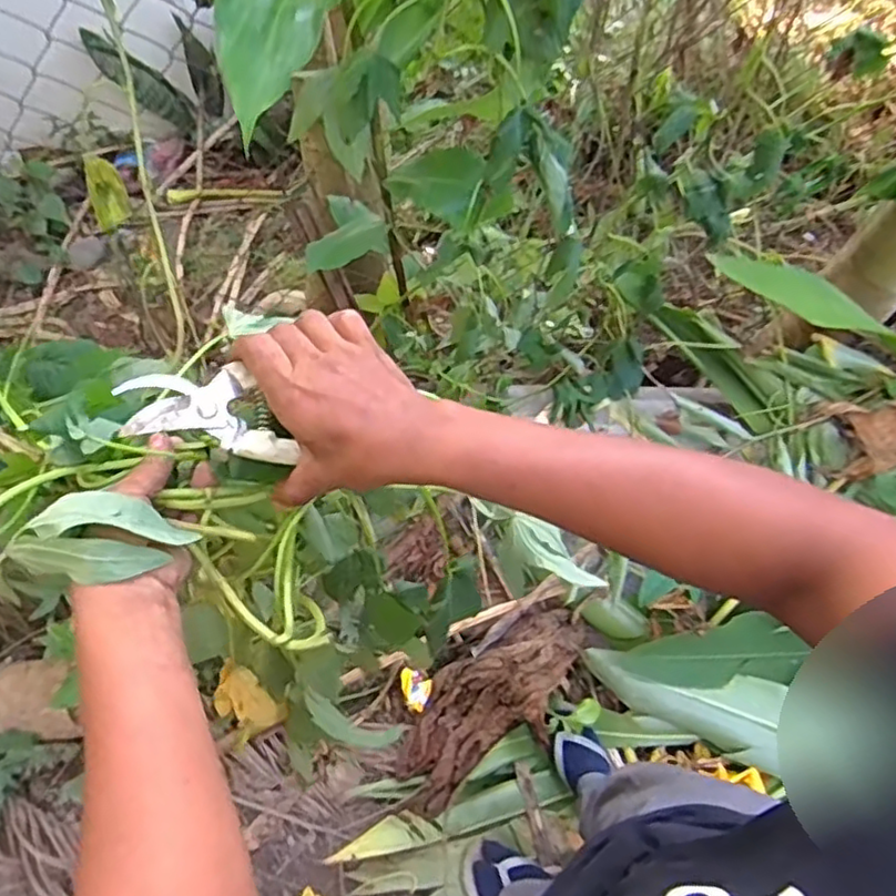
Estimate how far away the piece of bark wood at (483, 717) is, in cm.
119.7
